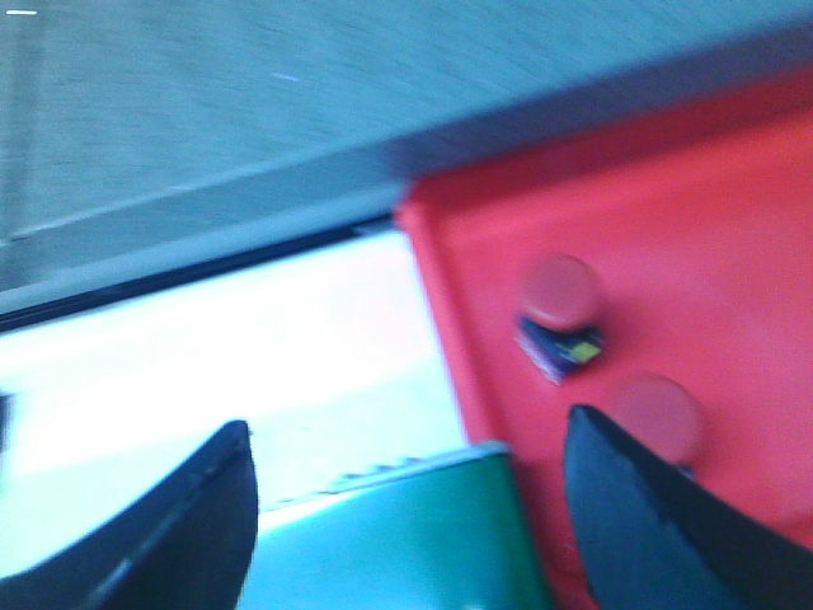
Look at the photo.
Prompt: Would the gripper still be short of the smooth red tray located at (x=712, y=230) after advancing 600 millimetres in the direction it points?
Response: No.

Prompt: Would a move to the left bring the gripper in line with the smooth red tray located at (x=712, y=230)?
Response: No.

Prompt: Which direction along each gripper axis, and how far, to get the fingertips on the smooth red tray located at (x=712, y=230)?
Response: 178 millimetres right, 27 millimetres down, 265 millimetres forward.

